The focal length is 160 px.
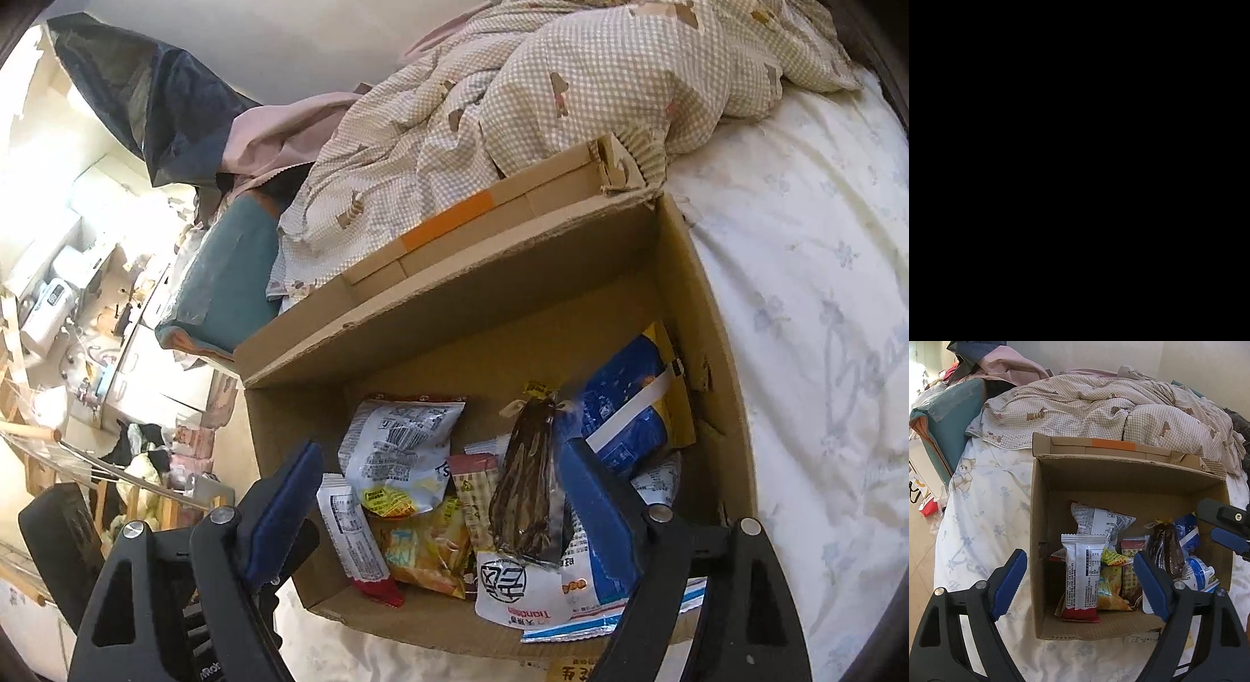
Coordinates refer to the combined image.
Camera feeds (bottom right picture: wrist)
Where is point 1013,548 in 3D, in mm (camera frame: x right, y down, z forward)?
(-110, 63, 252)

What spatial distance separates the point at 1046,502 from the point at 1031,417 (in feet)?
1.247

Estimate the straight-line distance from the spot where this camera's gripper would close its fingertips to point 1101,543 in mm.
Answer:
37

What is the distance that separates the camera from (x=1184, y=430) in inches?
12.72

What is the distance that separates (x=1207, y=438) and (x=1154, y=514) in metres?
0.316

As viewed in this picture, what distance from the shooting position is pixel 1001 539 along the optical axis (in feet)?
0.849

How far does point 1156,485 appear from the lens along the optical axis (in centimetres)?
22.1

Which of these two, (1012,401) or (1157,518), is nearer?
(1157,518)

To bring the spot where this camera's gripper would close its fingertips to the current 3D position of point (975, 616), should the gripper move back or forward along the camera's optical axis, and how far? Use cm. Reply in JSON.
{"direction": "back", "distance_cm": 8.4}

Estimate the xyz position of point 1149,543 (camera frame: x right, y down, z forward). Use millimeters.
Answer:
(104, 47, 219)

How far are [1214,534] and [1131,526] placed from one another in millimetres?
130

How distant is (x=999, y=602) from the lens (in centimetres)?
6.4

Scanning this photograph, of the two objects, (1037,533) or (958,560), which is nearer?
(1037,533)

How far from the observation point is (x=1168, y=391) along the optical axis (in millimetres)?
427

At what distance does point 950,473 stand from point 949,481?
2.6cm

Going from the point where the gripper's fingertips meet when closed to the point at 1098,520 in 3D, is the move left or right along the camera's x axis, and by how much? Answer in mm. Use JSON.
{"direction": "right", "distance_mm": 22}

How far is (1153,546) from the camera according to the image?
212 mm

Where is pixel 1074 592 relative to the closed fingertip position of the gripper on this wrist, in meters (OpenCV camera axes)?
(-0.005, 0.050, 0.021)

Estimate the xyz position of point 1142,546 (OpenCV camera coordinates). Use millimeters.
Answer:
(92, 51, 219)

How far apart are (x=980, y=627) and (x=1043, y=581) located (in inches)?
5.27

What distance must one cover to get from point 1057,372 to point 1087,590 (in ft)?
5.064

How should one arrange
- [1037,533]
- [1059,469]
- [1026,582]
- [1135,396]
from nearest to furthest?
[1037,533], [1059,469], [1026,582], [1135,396]

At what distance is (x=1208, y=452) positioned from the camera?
0.331 m

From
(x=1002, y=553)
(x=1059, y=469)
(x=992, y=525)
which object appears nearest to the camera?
(x=1059, y=469)

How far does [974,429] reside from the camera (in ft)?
1.362

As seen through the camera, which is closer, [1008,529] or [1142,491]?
[1142,491]

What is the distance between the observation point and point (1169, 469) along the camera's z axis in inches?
6.45
